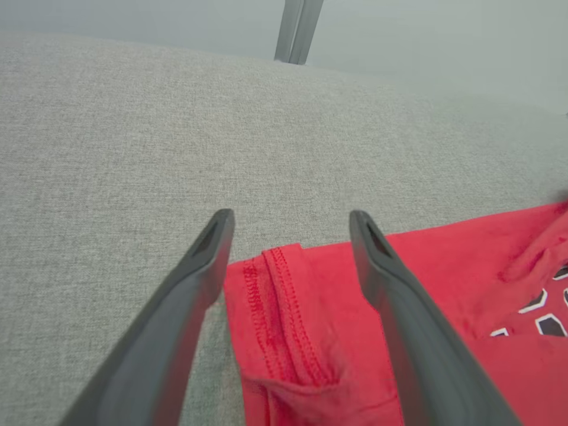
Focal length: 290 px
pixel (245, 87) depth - 11.1in
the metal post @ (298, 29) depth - 23.6in
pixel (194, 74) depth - 11.0in
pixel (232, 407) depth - 5.1in
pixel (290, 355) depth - 5.4in
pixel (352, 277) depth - 6.9in
